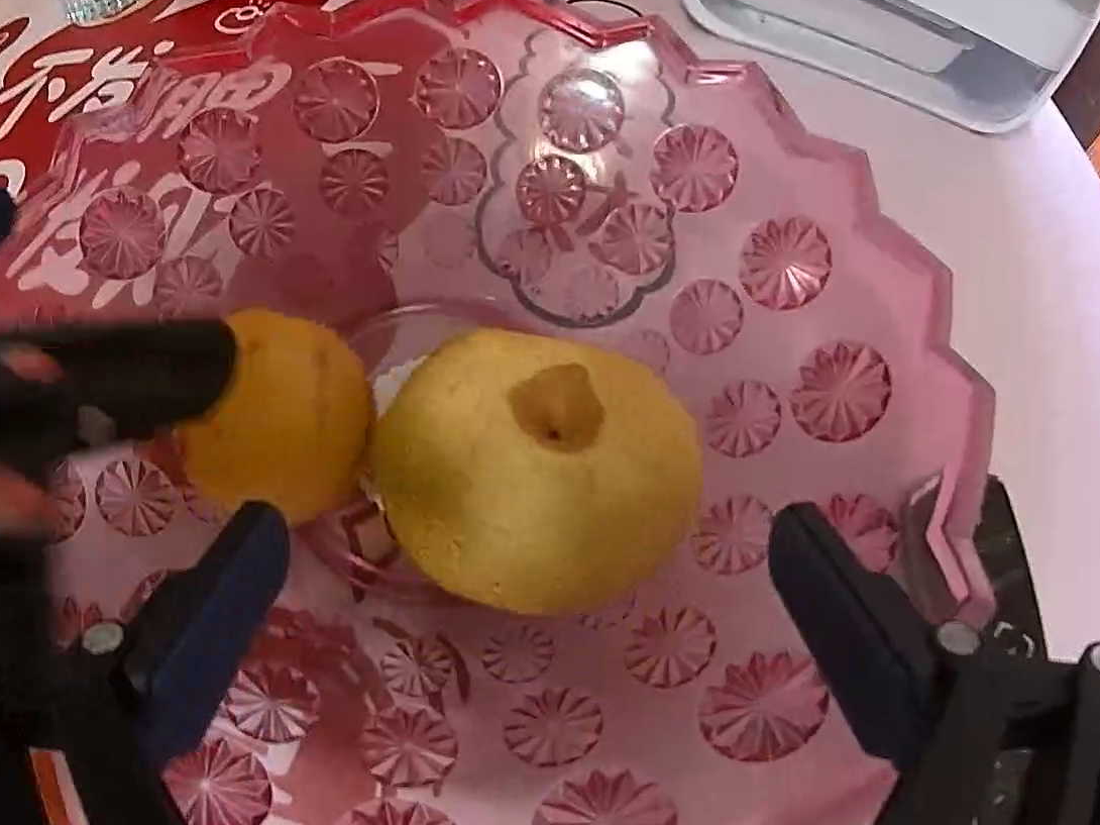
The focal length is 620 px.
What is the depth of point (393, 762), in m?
0.112
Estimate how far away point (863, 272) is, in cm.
15.8
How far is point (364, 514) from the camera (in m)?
0.168
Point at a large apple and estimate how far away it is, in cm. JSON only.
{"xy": [539, 478], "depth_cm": 11.2}
